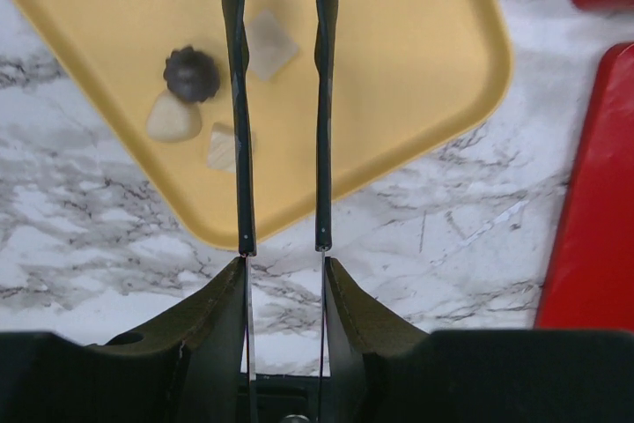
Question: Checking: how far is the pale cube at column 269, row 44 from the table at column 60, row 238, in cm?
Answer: A string stretched from the pale cube at column 269, row 44 to the table at column 60, row 238 would measure 19.6 cm.

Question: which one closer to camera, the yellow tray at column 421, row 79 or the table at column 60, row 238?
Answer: Weighing the yellow tray at column 421, row 79 against the table at column 60, row 238 for camera distance, the nearer is the yellow tray.

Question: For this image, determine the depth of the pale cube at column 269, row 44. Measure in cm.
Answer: Measured from the camera, the pale cube at column 269, row 44 is 20.3 cm away.

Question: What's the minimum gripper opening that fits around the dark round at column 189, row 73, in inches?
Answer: The width of the dark round at column 189, row 73 is 1.1 in.

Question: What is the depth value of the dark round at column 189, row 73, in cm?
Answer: Seen from the camera, the dark round at column 189, row 73 lies at a depth of 20.1 cm.

